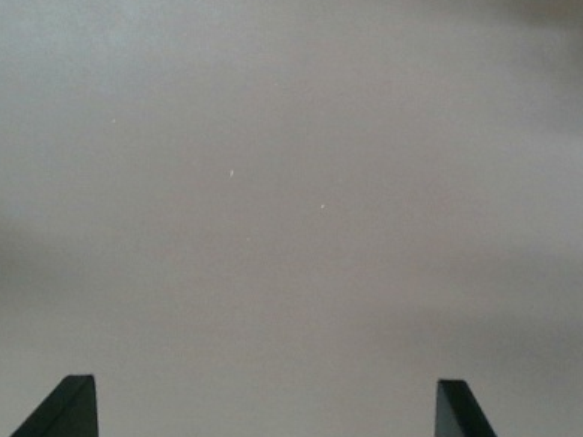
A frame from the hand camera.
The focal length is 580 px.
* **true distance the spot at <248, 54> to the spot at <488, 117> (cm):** 24.6
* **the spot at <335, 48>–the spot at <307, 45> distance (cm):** 2.8
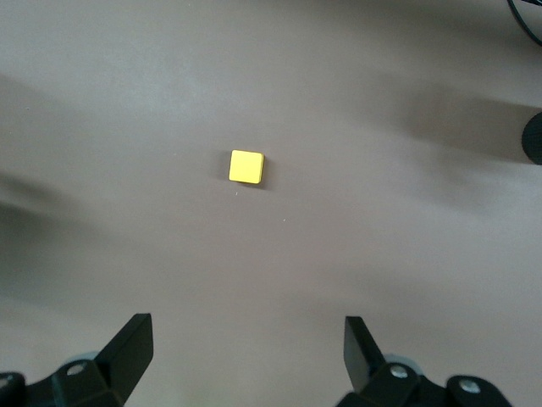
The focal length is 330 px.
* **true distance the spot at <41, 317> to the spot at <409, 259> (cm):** 71.4
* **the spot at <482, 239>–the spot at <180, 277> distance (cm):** 55.9
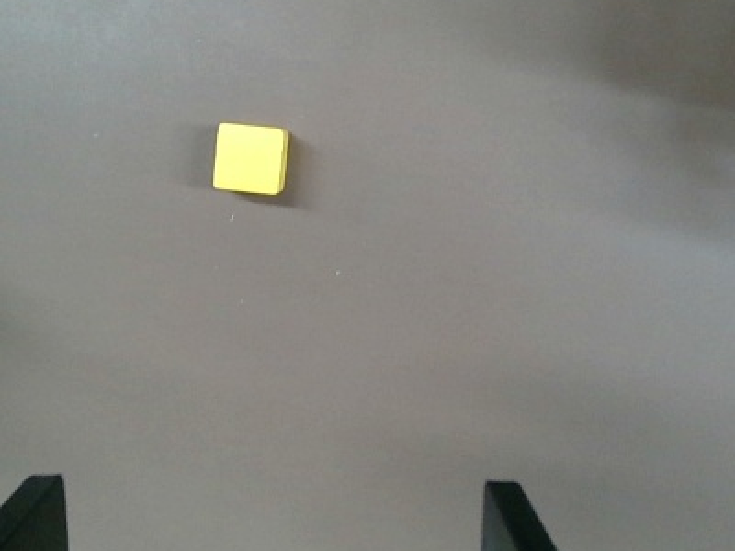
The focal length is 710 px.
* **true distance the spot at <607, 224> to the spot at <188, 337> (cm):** 36.1
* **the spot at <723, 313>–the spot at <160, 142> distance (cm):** 48.7
